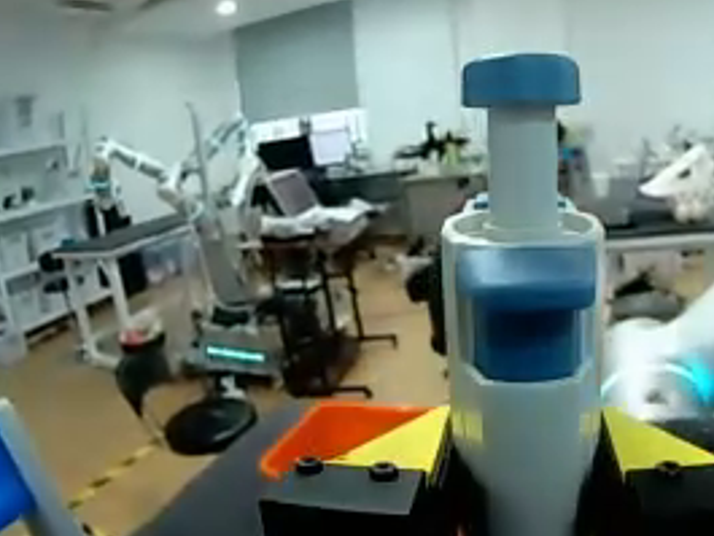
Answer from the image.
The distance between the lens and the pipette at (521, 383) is 0.3 feet.
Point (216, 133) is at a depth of 11.6 feet.
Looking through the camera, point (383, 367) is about 9.4 feet away.
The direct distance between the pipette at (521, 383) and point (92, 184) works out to 10.4 feet.
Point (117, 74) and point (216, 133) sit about 7.6 feet from each other.
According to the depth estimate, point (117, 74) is 16.5 feet from the camera.
